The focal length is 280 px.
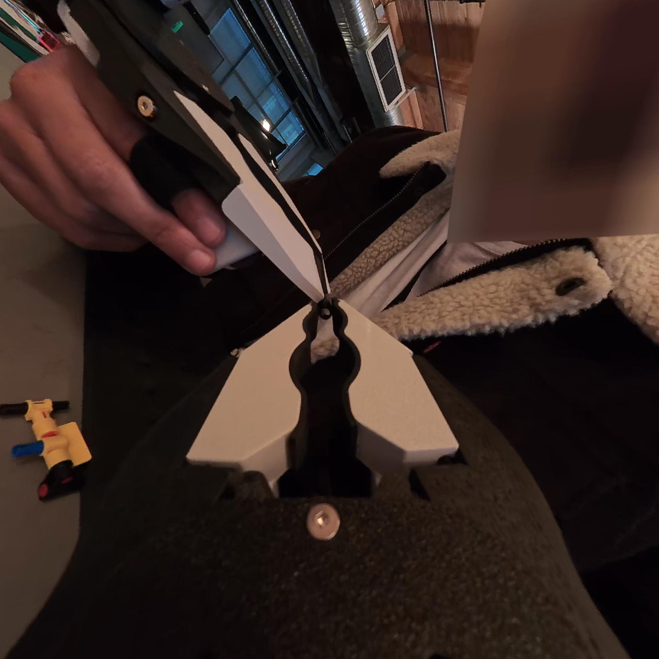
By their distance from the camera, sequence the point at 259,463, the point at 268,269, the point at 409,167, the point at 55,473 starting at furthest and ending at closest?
1. the point at 268,269
2. the point at 409,167
3. the point at 55,473
4. the point at 259,463

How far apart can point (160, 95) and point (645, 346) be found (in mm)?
288

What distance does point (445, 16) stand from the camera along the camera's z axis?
297.5cm

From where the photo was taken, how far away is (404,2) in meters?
3.234

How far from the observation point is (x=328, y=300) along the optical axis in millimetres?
145

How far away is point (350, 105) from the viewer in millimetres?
4768

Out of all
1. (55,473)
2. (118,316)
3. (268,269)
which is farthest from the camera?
(268,269)

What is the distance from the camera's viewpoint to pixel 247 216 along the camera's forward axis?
11.9 cm

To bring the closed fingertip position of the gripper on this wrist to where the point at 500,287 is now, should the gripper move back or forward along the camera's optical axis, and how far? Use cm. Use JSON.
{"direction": "forward", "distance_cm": 5.2}

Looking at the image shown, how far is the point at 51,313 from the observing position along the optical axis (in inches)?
6.93

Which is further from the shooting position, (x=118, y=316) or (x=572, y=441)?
(x=118, y=316)

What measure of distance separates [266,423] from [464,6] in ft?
14.520

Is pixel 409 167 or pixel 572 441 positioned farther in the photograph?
pixel 409 167

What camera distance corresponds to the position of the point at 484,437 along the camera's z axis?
6.9 cm

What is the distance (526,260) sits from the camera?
0.210m

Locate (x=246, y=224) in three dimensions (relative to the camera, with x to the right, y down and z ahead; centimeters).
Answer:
(-3.6, -4.6, 12.1)

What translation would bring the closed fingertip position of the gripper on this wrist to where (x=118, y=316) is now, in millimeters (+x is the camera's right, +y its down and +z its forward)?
(-147, 6, 40)

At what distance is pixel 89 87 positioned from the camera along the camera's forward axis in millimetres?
114

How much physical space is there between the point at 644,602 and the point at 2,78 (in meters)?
0.765

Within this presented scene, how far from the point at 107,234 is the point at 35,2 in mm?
96

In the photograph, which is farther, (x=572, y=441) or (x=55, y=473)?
(x=572, y=441)

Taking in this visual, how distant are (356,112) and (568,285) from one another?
5.946 meters

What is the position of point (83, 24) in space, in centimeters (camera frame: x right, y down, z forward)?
(-8.5, -10.5, 9.5)

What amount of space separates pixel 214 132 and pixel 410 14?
4943 millimetres

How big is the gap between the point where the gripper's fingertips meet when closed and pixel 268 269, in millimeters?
208

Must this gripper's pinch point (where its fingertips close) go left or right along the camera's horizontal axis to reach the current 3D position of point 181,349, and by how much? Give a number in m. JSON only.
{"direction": "left", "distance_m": 0.113}

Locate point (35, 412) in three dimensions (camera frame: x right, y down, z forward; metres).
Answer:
(-0.136, 0.038, 0.128)
